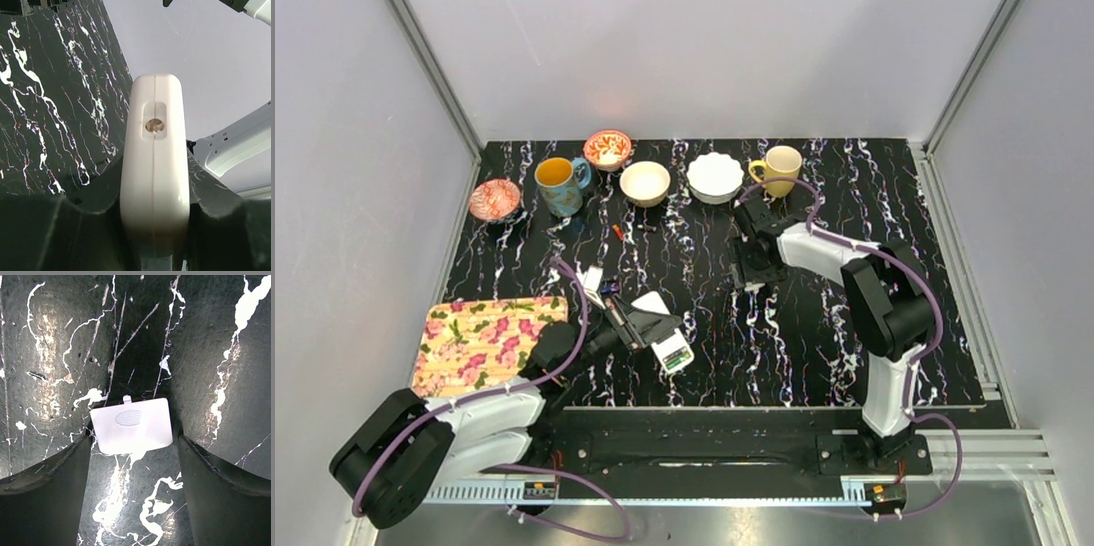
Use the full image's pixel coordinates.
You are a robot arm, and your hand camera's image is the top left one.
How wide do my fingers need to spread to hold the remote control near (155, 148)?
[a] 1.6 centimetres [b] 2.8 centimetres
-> a
